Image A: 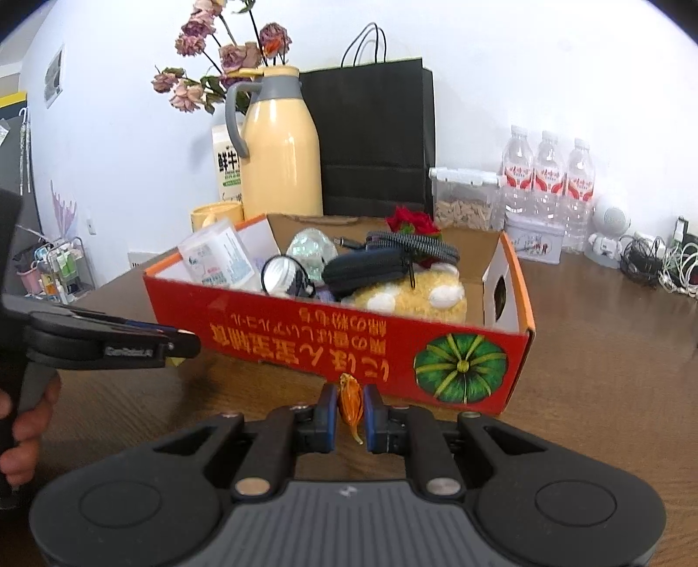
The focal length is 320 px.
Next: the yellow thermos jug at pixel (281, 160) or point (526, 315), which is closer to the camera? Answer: point (526, 315)
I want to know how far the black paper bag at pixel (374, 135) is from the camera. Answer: 51.2 centimeters
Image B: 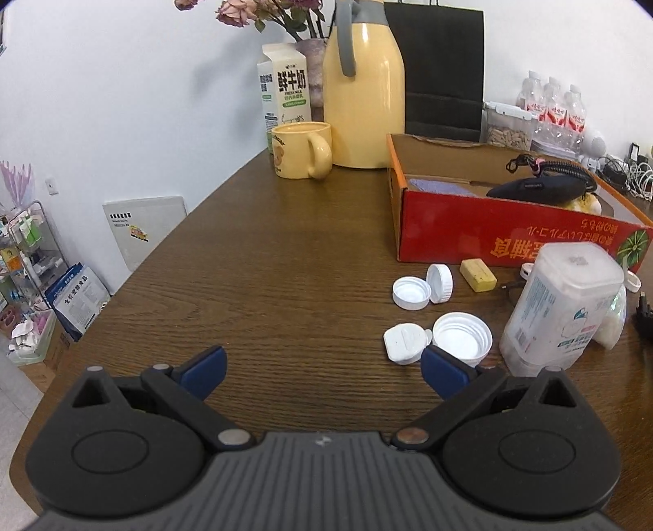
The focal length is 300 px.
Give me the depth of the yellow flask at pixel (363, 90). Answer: 40.4 centimeters
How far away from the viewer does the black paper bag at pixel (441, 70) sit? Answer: 46.8 centimeters
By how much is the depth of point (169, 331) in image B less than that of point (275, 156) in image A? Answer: 23.4 centimeters
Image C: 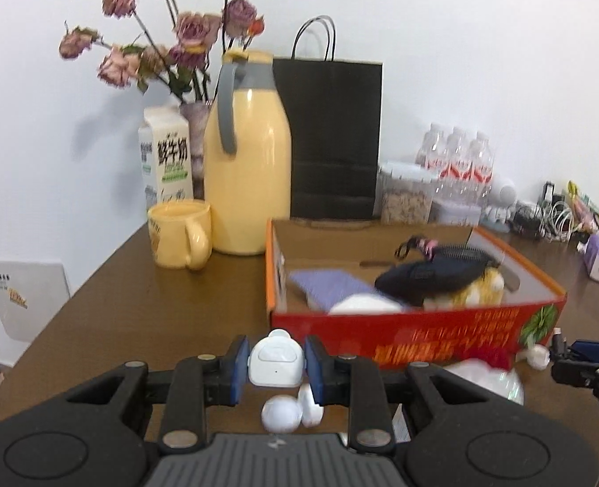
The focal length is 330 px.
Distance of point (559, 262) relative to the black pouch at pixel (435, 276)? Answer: 49.7 centimeters
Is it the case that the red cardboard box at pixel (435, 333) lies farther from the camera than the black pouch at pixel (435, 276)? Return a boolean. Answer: false
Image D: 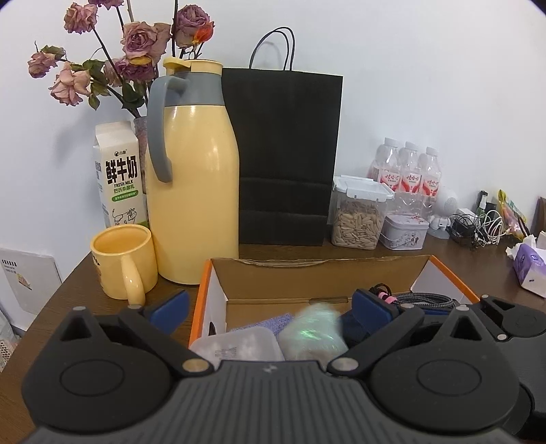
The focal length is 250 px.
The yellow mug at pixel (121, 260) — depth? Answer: 27.8 centimeters
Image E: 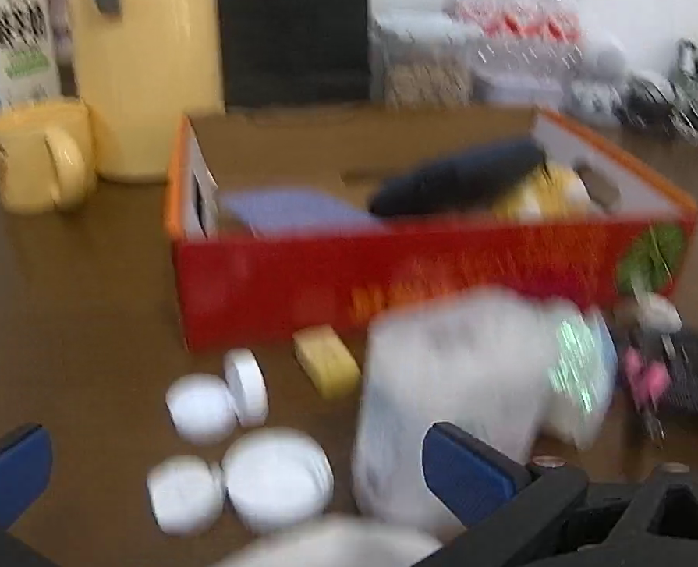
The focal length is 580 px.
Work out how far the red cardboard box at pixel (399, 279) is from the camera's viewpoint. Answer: 29.8 centimeters
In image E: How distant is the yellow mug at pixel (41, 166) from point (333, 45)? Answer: 34.8 centimeters
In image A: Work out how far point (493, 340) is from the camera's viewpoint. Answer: 17.5 centimeters
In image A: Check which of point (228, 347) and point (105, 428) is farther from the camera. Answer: point (228, 347)
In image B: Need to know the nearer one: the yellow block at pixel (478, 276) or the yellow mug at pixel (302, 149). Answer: the yellow block
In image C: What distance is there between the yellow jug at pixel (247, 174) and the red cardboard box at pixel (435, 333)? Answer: 33.1 centimeters
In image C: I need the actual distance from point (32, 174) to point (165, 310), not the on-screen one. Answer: 71.2 centimeters
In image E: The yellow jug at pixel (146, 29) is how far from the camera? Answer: 44.0 centimeters
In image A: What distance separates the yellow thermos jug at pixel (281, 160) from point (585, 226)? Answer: 55.7 centimeters
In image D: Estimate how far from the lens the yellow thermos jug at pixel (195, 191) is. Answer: 31.0 centimeters
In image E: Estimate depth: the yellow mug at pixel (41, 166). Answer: 42.7 centimeters
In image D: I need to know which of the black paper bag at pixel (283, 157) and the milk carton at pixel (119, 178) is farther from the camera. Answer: the black paper bag
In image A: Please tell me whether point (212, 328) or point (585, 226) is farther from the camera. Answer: point (585, 226)
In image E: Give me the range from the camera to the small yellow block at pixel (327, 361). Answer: 28.6 centimeters
